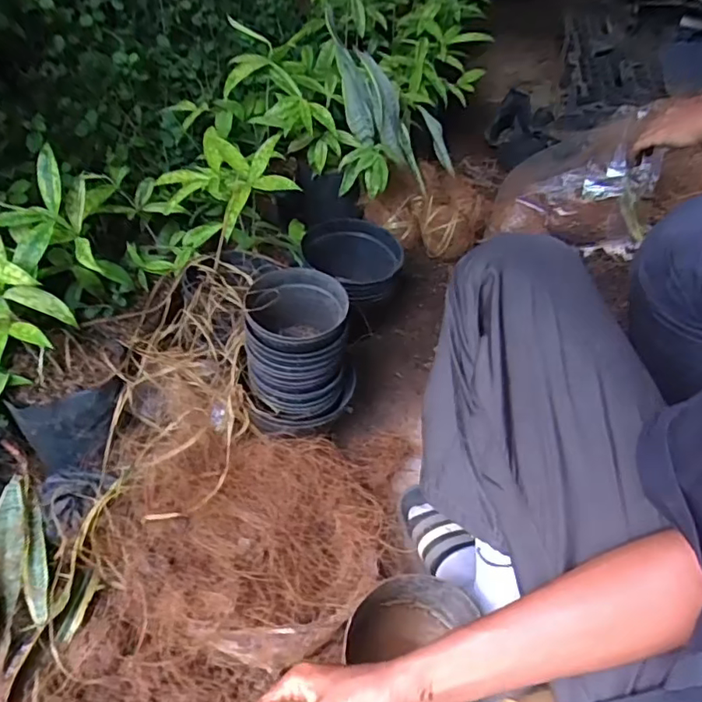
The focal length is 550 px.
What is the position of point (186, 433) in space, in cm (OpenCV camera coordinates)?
(-22.2, 11.1, 74.9)

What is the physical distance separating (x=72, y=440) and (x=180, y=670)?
322mm

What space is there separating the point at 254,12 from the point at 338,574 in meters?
1.305

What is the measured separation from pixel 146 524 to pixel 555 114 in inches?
57.39

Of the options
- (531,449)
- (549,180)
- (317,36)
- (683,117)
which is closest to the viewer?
(531,449)

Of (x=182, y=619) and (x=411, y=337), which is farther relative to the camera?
(x=411, y=337)

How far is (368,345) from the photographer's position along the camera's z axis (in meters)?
1.013

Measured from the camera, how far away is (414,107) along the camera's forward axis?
3.822 ft

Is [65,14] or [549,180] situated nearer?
[65,14]

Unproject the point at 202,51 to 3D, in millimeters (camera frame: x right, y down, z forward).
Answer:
(-306, -618, 1144)

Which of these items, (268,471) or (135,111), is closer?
(268,471)

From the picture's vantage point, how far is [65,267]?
771 millimetres

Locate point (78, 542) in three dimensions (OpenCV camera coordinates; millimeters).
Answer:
(-325, 229, 663)

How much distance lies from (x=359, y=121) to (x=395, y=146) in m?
0.088

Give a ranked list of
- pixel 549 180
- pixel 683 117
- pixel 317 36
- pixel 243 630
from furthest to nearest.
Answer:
pixel 317 36
pixel 549 180
pixel 683 117
pixel 243 630

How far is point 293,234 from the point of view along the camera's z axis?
0.962 metres

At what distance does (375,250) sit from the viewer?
0.993 metres

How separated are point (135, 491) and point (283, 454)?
0.645ft

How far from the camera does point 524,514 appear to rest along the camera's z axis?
1.557ft

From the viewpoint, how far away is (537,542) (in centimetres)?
47.1

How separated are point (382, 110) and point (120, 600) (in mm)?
929

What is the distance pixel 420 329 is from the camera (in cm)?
106.1

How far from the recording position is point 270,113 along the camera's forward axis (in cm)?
104.4
